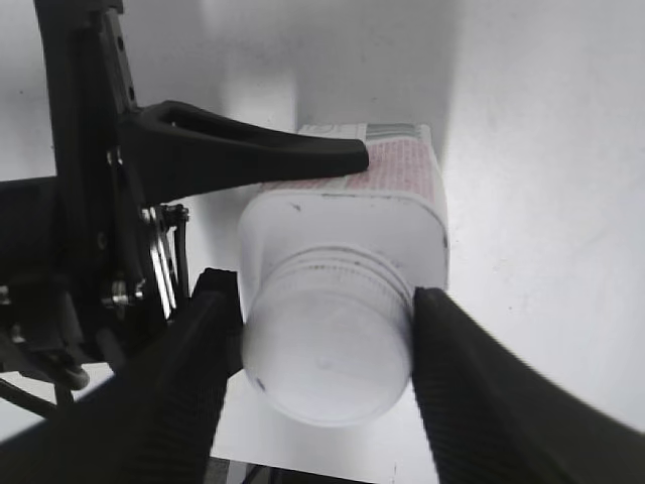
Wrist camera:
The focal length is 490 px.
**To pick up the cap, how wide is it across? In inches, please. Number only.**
1.3

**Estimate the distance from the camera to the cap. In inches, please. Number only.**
3.7

